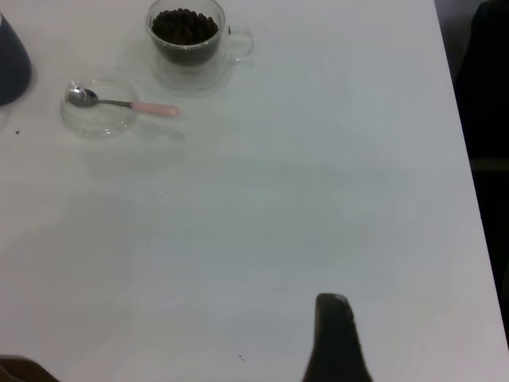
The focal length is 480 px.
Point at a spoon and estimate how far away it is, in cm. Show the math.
Position in the image: (82, 97)
Endpoints: (67, 94), (174, 116)
Size in the image = √((174 − 67)² + (116 − 94)²) = 109 px
Real size ≈ 12.6 cm
Depth = focal length × real size ÷ size in the image = 480 × 12.6 ÷ 109 = 55.5 cm
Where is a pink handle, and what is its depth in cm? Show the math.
Position in the image: (167, 111)
Endpoints: (131, 107), (178, 112)
Size in the image = √((178 − 131)² + (112 − 107)²) = 47 px
Real size ≈ 5.4 cm
Depth = focal length × real size ÷ size in the image = 480 × 5.4 ÷ 47 = 55.1 cm
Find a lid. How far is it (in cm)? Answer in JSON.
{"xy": [99, 121], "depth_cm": 55.1}
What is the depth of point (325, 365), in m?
0.09
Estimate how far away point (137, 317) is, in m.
0.45
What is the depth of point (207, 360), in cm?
43.8
